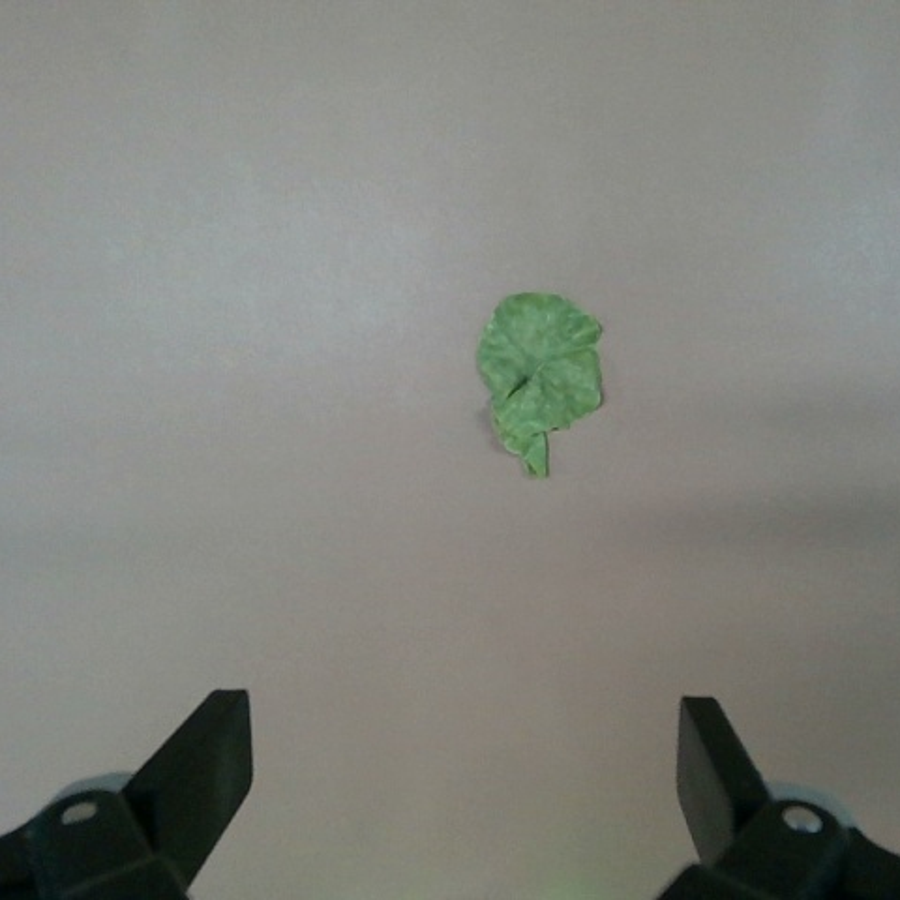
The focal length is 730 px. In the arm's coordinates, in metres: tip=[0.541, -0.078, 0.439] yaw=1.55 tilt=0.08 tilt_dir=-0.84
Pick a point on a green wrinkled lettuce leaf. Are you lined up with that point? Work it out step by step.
Green wrinkled lettuce leaf: pixel (537, 351)
Going straight down, the gripper lands at: (532, 456)
Offset right in the picture ≈ 0.004 m
Offset up in the picture ≈ 0.086 m
Picture right, in the arm's axes = (cos(yaw), sin(yaw)) = (cos(1.55), sin(1.55)) = (0.021, 1.000)
Picture up, in the arm's axes = (-sin(yaw), cos(yaw)) = (-1.000, 0.021)
Move = offset right × picture right + offset up × picture up = 0.004 × (0.021, 1.000) + 0.086 × (-1.000, 0.021) = (-0.086, 0.006) m
New position = tip + move = (0.541, -0.078) + (-0.086, 0.006) = (0.455, -0.072) m
Distance to move = √((-0.086)² + 0.006²) = 0.086 m
Lined up (within 0.02 m)? 0.086 ≥ 0.02, so no
